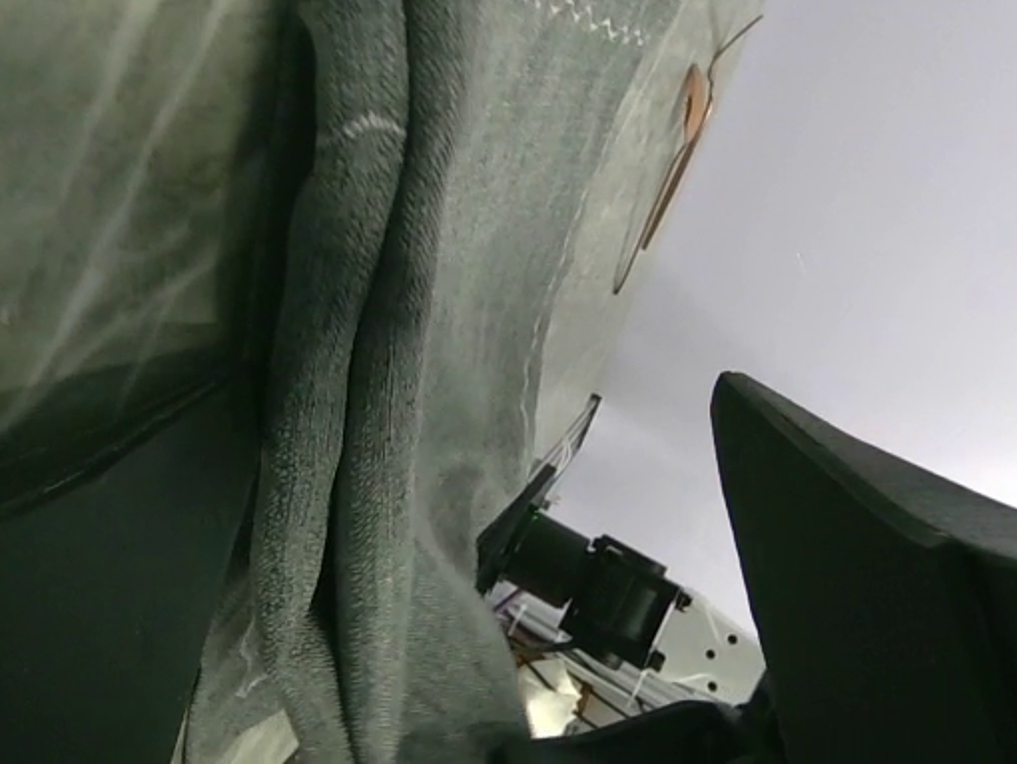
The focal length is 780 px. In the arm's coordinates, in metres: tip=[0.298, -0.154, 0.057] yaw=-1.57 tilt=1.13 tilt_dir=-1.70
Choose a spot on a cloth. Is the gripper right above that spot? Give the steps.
Cloth: pixel (529, 24)
Going straight down, the gripper lands at: (289, 293)
Offset right in the image ≈ 0.097 m
Offset up in the image ≈ 0.001 m
Image right, in the arm's axes = (cos(yaw), sin(yaw)) = (cos(-1.57), sin(-1.57)) = (0.001, -1.000)
Image up, in the arm's axes = (-sin(yaw), cos(yaw)) = (1.000, 0.001)
Move = offset right × image right + offset up × image up = 0.097 × (0.001, -1.000) + 0.001 × (1.000, 0.001) = (0.001, -0.097) m
New position = tip + move = (0.298, -0.154) + (0.001, -0.097) = (0.299, -0.251) m
Distance to move = √(0.001² + (-0.097)²) = 0.097 m
Lined up (within 0.02 m)? 0.097 ≥ 0.02, so no
